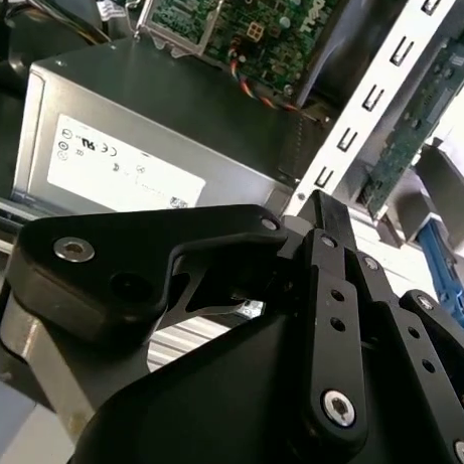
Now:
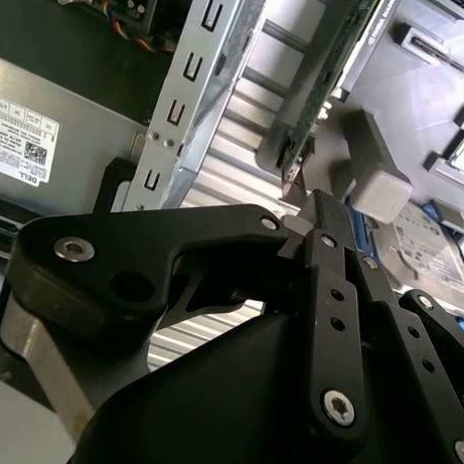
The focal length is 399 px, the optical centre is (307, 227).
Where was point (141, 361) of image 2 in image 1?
on the gripper
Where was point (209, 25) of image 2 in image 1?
[369, 105]
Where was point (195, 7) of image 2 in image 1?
[359, 91]
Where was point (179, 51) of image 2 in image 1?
[336, 126]
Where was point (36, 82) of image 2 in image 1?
[191, 145]
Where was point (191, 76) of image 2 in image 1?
[344, 148]
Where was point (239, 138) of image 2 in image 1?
hidden
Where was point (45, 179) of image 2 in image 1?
hidden
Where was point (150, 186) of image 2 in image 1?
hidden
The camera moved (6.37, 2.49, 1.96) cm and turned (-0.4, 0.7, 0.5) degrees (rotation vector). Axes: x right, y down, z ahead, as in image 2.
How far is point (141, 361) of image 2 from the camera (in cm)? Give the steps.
In image 1: it moves with the camera, so can't triangulate
Depth by eye ≈ 6.8 cm
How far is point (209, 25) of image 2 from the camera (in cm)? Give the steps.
In image 1: (369, 105)
Lens distortion: small
With the camera's turn undone = (369, 105) rotated by (0.4, -0.7, -0.5) degrees = (363, 102)
Parallax in x = 363 − 209 = 154 px
Pixels from centre = 363 − 307 = 56 px
Depth = (focal length × move right − pixels from centre × move ahead) ÷ parallax = (399 × 6.37 − 56 × 1.96) ÷ 154 = (2541.63 − 109.76) ÷ 154 = 2431.87 ÷ 154 = 15.8 cm
